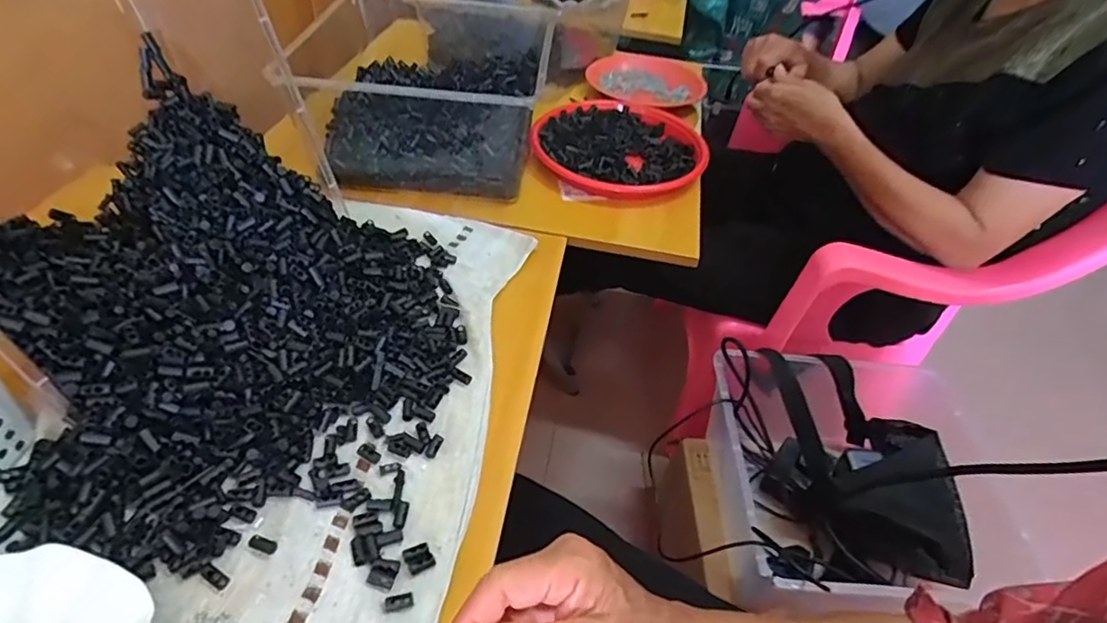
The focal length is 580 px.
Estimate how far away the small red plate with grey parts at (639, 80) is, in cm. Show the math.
Edge pixels: (585, 71), (707, 89)
True size ≈ 21.5 cm
Size in the image = √((707 − 585)² + (89 − 71)²) = 123 px
Depth = focal length × true size ÷ size in the image = 580 × 21.5 ÷ 123 = 101.4 cm
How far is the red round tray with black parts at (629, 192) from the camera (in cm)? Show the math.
Edge pixels: (529, 130), (708, 165)
True size ≈ 25.7 cm
Size in the image = √((708 − 529)² + (165 − 130)²) = 182 px
Depth = focal length × true size ÷ size in the image = 580 × 25.7 ÷ 182 = 81.9 cm
